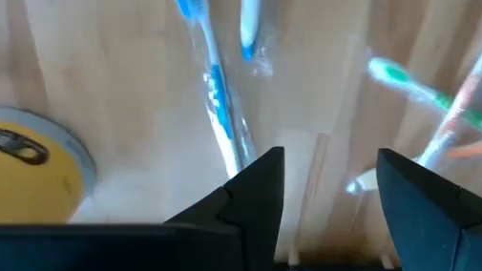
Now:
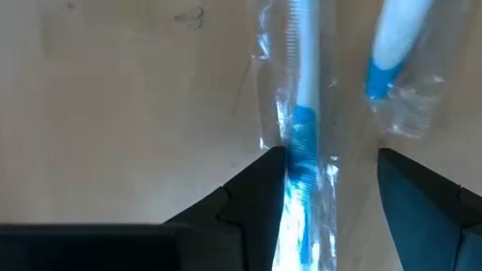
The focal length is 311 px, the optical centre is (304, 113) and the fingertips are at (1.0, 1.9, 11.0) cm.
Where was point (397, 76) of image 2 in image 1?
[254, 49]
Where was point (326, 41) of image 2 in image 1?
[217, 33]
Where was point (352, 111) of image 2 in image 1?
[239, 72]
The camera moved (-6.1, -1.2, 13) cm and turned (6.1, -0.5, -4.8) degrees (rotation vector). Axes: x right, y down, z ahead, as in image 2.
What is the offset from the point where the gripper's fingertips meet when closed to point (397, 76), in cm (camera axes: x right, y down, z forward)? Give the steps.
Match in image 1: (254, 49)
Lens distortion: small
With the camera's turn undone = (254, 49) rotated by (-6.1, 0.5, 4.8) degrees = (262, 79)
Parallax in x = 262 - 397 = -135 px
Pixels from centre = 262 - 304 = -42 px
Depth = (focal length * move right - pixels from centre * move ahead) / parallax = (311 * (-6.1) - (-42) * 13) / (-135) = (-1897.1 - (-546)) / (-135) = -1351.1 / (-135) = 10.0 cm
Right of the camera = (x - centre x) * depth / focal length = (397 - 304) * 10.0 / 311 = 3.0 cm
Down from the camera = (y - centre y) * depth / focal length = (76 - 113) * 10.0 / 311 = -1.2 cm
Offset = (right, down, depth) - fingertips = (3.0, -1.2, 10.0) - (1.0, 1.9, 11.0) = (2.0, -3.1, -1.0) cm
If I closed now, would that point be between the fingertips? no
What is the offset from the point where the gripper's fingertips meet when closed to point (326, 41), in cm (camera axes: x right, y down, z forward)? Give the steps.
Match in image 1: (217, 33)
Lens distortion: small
With the camera's turn undone = (217, 33) rotated by (-6.1, 0.5, 4.8) degrees = (227, 61)
Parallax in x = 227 - 326 = -99 px
Pixels from centre = 227 - 304 = -77 px
Depth = (focal length * move right - pixels from centre * move ahead) / parallax = (311 * (-6.1) - (-77) * 13) / (-99) = (-1897.1 - (-1001)) / (-99) = -896.1 / (-99) = 9.1 cm
Right of the camera = (x - centre x) * depth / focal length = (326 - 304) * 9.1 / 311 = 0.6 cm
Down from the camera = (y - centre y) * depth / focal length = (41 - 113) * 9.1 / 311 = -2.1 cm
Offset = (right, down, depth) - fingertips = (0.6, -2.1, 9.1) - (1.0, 1.9, 11.0) = (-0.4, -4.0, -1.9) cm
If I closed now, would that point be between the fingertips? no
